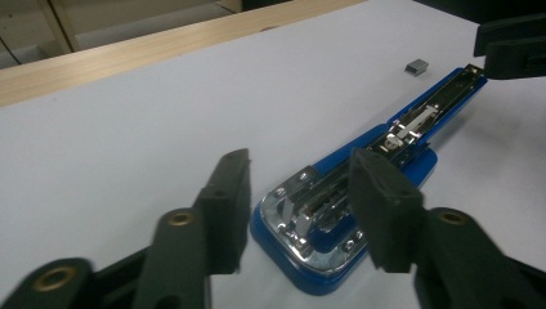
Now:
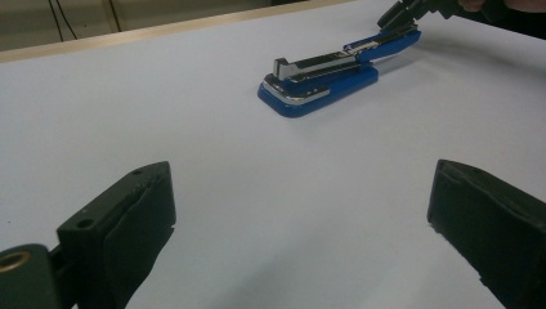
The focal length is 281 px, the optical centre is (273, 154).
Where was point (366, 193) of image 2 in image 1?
out of view
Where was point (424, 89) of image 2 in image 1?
[504, 180]
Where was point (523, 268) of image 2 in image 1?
on the gripper
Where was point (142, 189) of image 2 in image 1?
on the gripper
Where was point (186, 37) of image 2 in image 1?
[123, 87]
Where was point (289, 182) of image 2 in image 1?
out of view
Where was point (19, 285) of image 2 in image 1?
on the gripper
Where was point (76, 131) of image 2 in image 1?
out of view
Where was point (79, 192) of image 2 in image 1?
out of view
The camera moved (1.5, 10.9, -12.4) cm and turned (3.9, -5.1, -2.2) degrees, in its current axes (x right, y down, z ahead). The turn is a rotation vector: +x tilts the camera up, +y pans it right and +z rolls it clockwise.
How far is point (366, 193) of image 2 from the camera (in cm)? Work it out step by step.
Match in image 1: out of view, so can't triangulate
Depth ~ 19.4 cm
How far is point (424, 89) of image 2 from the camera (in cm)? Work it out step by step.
Match in image 1: (504, 180)
Lens distortion: small
Without the rotation = (504, 180) rotated by (-3.9, 5.1, 2.2) degrees = (550, 213)
Parallax in x = 550 - 424 = 126 px
Pixels from centre = 550 - 273 = 277 px
Depth = (focal length * move right - pixels from centre * move ahead) / parallax = (281 * 1.5 - 277 * (-12.4)) / 126 = (421.5 - (-3434.8)) / 126 = 3856.3 / 126 = 30.6 cm
